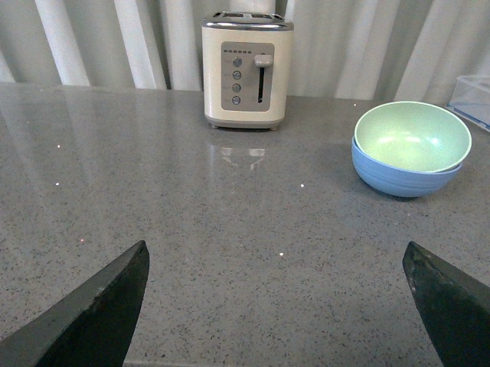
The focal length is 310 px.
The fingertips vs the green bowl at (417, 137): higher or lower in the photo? lower
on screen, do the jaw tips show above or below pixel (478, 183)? below
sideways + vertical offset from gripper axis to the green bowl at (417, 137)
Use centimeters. 23.3 right, then 8.1 down
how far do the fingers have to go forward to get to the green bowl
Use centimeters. 32.4
